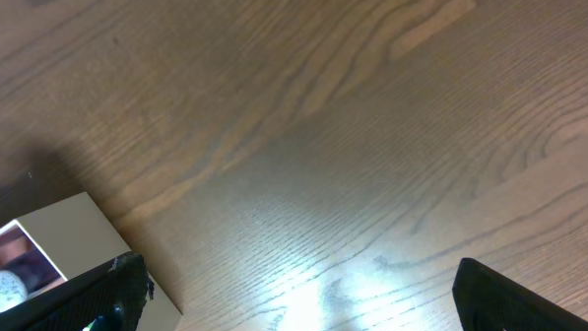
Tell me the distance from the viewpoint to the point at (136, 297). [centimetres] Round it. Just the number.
9
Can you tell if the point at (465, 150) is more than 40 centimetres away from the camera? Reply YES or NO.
NO
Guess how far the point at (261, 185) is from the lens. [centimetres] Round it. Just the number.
36
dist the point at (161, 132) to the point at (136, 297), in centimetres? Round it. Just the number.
29
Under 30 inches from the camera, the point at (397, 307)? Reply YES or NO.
YES
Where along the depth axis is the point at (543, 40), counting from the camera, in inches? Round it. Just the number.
13
